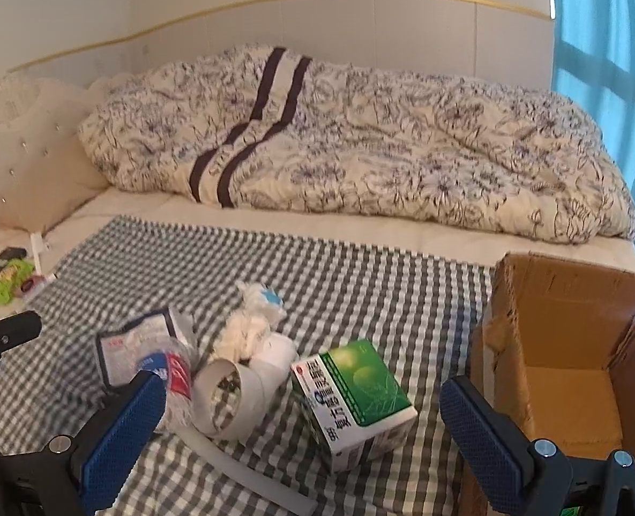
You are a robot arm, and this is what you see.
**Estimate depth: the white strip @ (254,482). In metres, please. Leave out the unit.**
0.244

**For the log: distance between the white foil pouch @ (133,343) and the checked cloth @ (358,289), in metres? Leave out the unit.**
0.311

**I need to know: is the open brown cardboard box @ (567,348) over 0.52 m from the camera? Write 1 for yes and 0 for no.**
0

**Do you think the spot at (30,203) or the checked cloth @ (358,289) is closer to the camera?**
checked cloth @ (358,289)

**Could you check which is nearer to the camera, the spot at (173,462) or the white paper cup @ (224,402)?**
spot at (173,462)

